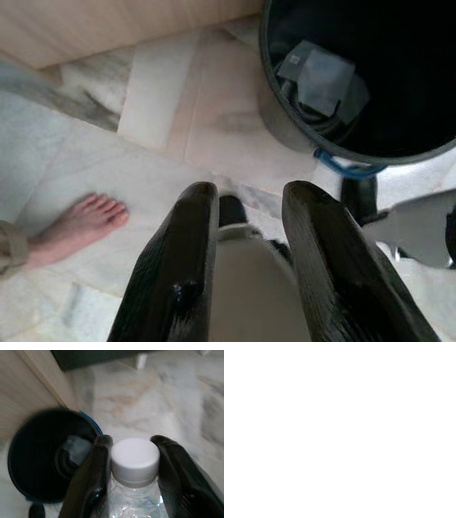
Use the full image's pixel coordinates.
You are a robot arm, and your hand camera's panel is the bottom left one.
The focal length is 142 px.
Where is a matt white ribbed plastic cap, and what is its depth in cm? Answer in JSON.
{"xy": [135, 457], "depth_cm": 7.6}
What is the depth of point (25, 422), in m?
0.533
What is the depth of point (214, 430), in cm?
77.5
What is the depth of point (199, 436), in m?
0.762
